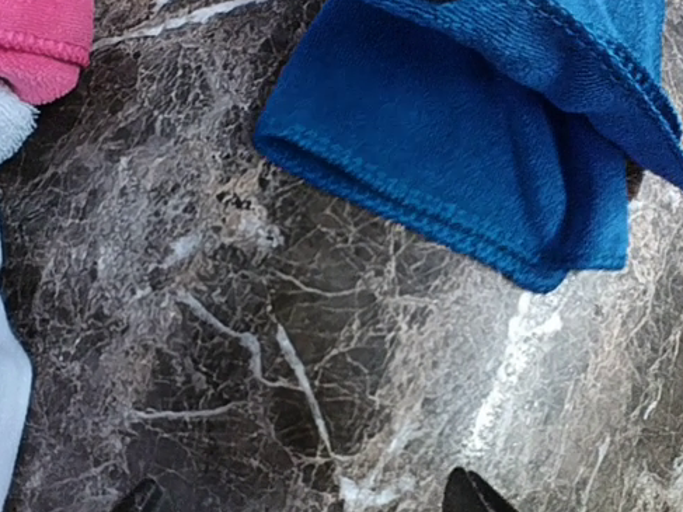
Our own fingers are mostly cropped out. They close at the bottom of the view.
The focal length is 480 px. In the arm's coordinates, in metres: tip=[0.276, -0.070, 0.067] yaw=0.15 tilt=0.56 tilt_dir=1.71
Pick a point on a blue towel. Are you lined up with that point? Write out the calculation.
Blue towel: pixel (481, 119)
Spot straight below the gripper: (308, 438)
Offset right in the picture ~ 0.060 m
Offset up in the picture ~ 0.103 m
Picture right, in the arm's axes = (cos(yaw), sin(yaw)) = (cos(0.15), sin(0.15)) = (0.989, 0.149)
Picture up, in the arm's axes = (-sin(yaw), cos(yaw)) = (-0.149, 0.989)
Move = offset right * picture right + offset up * picture up = 0.060 * (0.989, 0.149) + 0.103 * (-0.149, 0.989) = (0.044, 0.111) m
New position = tip + move = (0.276, -0.070) + (0.044, 0.111) = (0.320, 0.041) m
Length of the move = sqrt(0.044**2 + 0.111**2) = 0.119 m
Lined up (within 0.02 m)? 0.119 >= 0.02, so no
